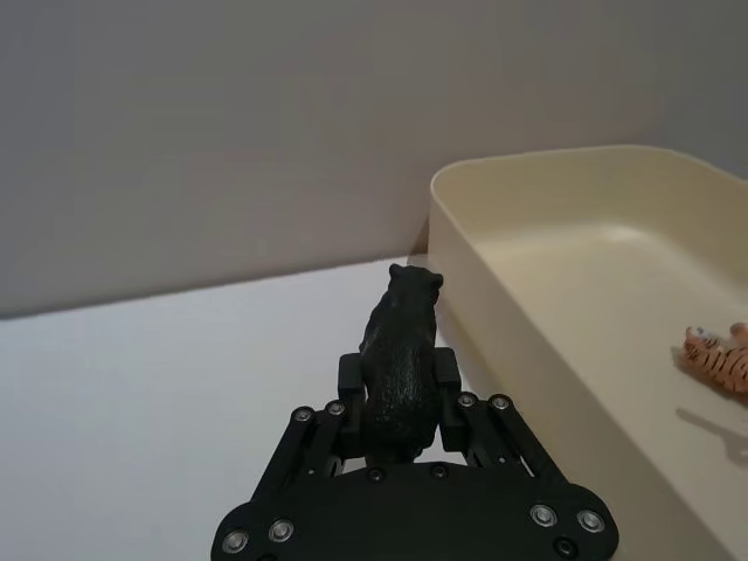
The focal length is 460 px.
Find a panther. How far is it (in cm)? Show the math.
Location: (401, 345)
Opposite edges: (361, 362), (433, 364)
Size in the image = sqrt((433 - 361)^2 + (364 - 362)^2) = 72 px
True size ≈ 2.5 cm
Depth = focal length * true size / size in the image = 460 * 2.5 / 72 = 16.0 cm
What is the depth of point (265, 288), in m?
0.343
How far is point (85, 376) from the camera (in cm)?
26.5
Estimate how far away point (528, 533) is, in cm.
9.9
